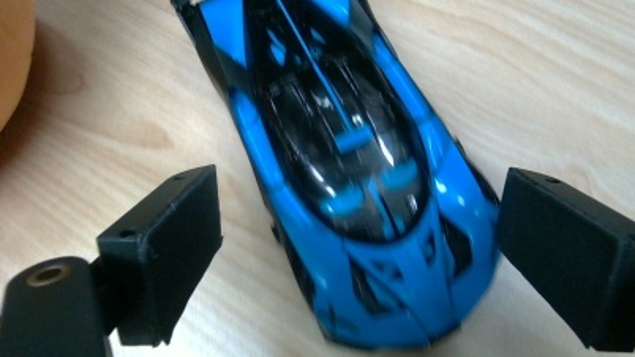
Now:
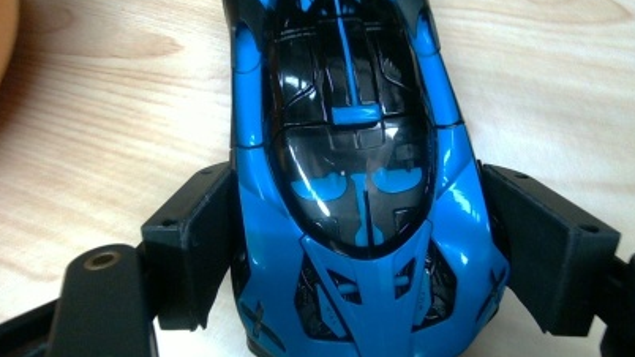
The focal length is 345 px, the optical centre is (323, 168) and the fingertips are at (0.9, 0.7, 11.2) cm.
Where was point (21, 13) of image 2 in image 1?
[31, 67]
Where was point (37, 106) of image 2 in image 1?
[23, 168]
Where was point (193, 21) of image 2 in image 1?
[188, 118]
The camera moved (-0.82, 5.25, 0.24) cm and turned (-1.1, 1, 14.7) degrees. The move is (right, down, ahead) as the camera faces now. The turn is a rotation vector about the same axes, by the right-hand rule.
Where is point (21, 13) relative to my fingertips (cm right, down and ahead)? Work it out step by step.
Same point in image 1: (31, 67)
Lens distortion: small
Without the rotation = (31, 67) rotated by (1.1, -1, -14.7) degrees = (2, 138)
Shift in y = 138 - 13 = 125 px
Pixels from centre = 138 - 168 = -30 px
Depth = (focal length · move down - pixels from centre · move ahead) / shift = (345 · 5.25 - (-30) · 0.24) / 125 = (1811.25 - (-7.2)) / 125 = 1818.45 / 125 = 14.5 cm
Right of the camera = (x - centre x) · depth / focal length = (21 - 323) · 14.5 / 345 = -12.7 cm
Down from the camera = (y - centre y) · depth / focal length = (13 - 168) · 14.5 / 345 = -6.5 cm
Offset = (right, down, depth) - fingertips = (-12.7, -6.5, 14.5) - (0.9, 0.7, 11.2) = (-13.6, -7.2, 3.3) cm
Between the fingers? no
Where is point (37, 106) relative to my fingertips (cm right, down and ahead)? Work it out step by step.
Same point in image 1: (23, 168)
Lens distortion: small
Without the rotation = (23, 168) rotated by (1.1, -1, -14.7) degrees = (22, 239)
Shift in y = 239 - 106 = 133 px
Pixels from centre = 239 - 168 = 71 px
Depth = (focal length · move down - pixels from centre · move ahead) / shift = (345 · 5.25 - 71 · 0.24) / 133 = (1811.25 - 17.04) / 133 = 1794.21 / 133 = 13.5 cm
Right of the camera = (x - centre x) · depth / focal length = (37 - 323) · 13.5 / 345 = -11.2 cm
Down from the camera = (y - centre y) · depth / focal length = (106 - 168) · 13.5 / 345 = -2.4 cm
Offset = (right, down, depth) - fingertips = (-11.2, -2.4, 13.5) - (0.9, 0.7, 11.2) = (-12.1, -3.1, 2.3) cm
Between the fingers? no
